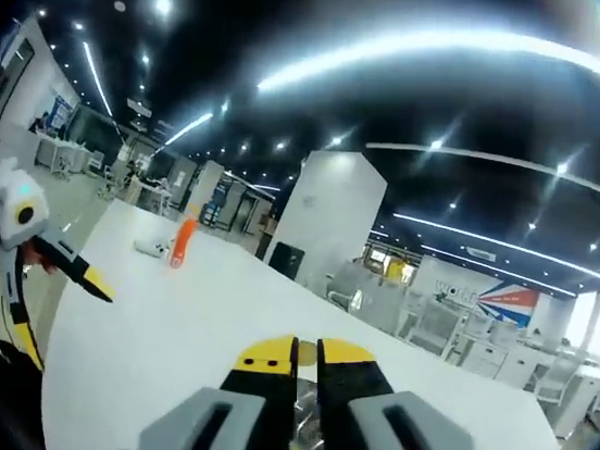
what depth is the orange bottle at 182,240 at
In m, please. The depth is 0.73 m.
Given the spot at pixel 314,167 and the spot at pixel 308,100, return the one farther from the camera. I'd go with the spot at pixel 314,167.
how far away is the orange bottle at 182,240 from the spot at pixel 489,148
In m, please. Somewhere around 3.18 m.
